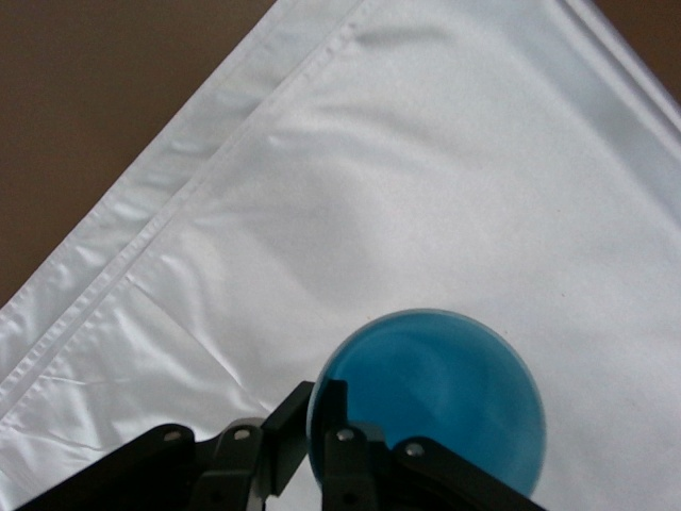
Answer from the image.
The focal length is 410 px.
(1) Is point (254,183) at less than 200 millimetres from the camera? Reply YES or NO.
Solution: NO
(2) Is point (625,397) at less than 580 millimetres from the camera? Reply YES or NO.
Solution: YES
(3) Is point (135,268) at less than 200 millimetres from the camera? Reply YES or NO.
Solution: NO
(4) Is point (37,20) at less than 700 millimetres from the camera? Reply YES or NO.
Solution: YES
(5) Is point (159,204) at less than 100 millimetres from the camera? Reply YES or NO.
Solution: NO
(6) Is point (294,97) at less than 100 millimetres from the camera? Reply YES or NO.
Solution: NO
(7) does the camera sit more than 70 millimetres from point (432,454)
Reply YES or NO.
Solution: YES
